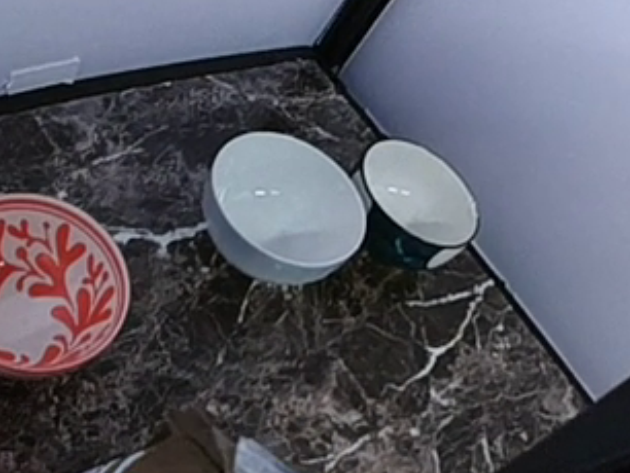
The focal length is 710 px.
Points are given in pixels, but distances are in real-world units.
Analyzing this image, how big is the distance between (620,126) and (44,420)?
1.743 ft

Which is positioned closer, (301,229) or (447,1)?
(301,229)

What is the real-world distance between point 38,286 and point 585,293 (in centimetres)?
50.9

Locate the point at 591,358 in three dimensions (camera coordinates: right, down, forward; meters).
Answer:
(0.283, 0.124, 0.679)

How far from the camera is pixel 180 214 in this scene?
0.52m

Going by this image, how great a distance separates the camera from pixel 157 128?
562 millimetres

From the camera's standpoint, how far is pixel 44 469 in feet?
1.19

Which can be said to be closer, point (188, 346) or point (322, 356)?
point (188, 346)

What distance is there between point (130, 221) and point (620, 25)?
1.470 feet

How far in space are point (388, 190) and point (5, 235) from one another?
0.30 m

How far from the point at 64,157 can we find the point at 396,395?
0.30m

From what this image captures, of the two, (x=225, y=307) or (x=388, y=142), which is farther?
(x=388, y=142)

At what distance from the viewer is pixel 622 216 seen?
621 millimetres

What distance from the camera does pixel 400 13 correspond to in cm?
73.4

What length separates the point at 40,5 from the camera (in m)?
0.49

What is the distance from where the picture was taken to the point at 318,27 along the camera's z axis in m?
0.76

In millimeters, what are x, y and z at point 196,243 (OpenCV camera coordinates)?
(-87, 5, 513)

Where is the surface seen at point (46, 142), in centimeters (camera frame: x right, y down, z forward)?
(-20.0, -7.1, 50.0)

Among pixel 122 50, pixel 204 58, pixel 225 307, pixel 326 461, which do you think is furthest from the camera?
pixel 204 58

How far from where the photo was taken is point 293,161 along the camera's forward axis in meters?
0.53

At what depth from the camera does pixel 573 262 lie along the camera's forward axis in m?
0.67

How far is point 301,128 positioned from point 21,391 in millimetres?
364

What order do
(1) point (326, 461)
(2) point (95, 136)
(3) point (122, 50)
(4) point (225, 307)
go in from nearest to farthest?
(1) point (326, 461), (4) point (225, 307), (2) point (95, 136), (3) point (122, 50)
